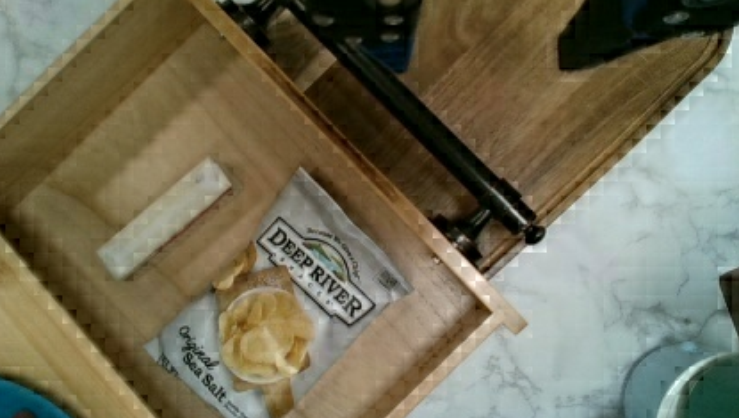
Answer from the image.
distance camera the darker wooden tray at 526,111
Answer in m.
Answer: 0.454 meters
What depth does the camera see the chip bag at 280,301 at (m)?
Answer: 0.409 meters
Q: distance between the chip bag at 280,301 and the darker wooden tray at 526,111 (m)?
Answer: 0.251 meters
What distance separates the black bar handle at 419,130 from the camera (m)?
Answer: 0.391 meters
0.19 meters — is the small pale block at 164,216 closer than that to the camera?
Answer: no
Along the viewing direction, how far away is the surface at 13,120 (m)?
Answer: 0.401 meters
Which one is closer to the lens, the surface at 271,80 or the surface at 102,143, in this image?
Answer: the surface at 271,80
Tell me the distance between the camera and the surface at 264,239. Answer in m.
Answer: 0.422 meters
